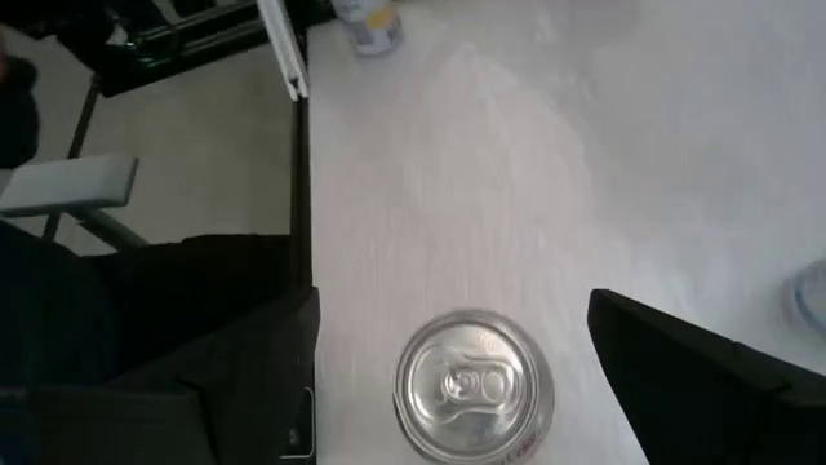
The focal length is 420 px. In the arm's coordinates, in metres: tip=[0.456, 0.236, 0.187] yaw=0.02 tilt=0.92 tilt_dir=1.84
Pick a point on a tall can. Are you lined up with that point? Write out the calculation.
Tall can: pixel (371, 20)
Where the gripper would land if lowered straight down: (500, 366)
Offset right in the picture ≈ -0.100 m
Offset up in the picture ≈ 0.347 m
Picture right, in the arm's axes = (cos(yaw), sin(yaw)) = (cos(0.02), sin(0.02)) = (1.000, 0.020)
Picture up, in the arm's axes = (-sin(yaw), cos(yaw)) = (-0.020, 1.000)
Move = offset right × picture right + offset up × picture up = -0.100 × (1.000, 0.020) + 0.347 × (-0.020, 1.000) = (-0.107, 0.345) m
Target = tip + move = (0.456, 0.236) + (-0.107, 0.345) = (0.349, 0.581) m
Distance to move = √((-0.107)² + 0.345²) = 0.361 m
Lined up (within 0.02 m)? 0.361 ≥ 0.02, so no
